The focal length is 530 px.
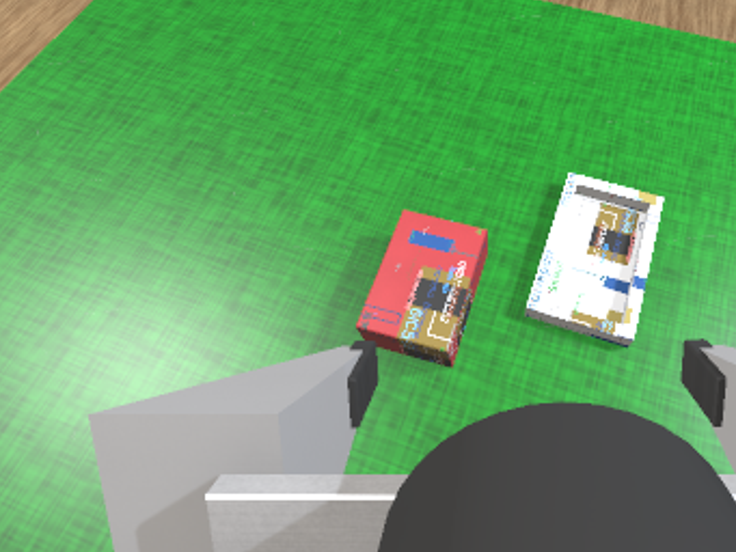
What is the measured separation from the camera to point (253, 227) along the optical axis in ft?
1.333

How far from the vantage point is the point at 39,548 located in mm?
348

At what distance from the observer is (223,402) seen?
10.3 centimetres

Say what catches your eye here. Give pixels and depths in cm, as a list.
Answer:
- box [426,287]: 31.8 cm
- tray [596,259]: 33.5 cm

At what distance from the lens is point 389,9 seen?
18.72 inches

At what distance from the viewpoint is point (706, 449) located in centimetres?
27.9
